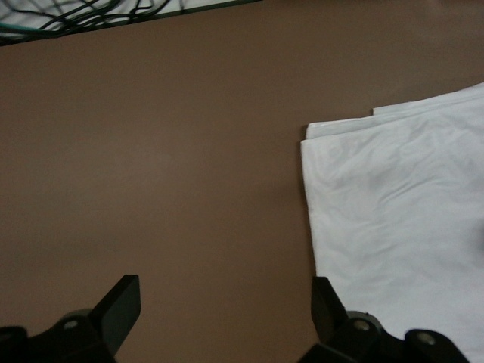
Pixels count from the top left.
**Question:** With respect to the gripper, is the cloth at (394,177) located on the left or on the right?
(A) left
(B) right
**Answer:** B

**Question:** What is the depth gap between the gripper fingertips and the cloth, along the approach direction only?
(A) 33.5 cm
(B) 22.4 cm
**Answer:** A

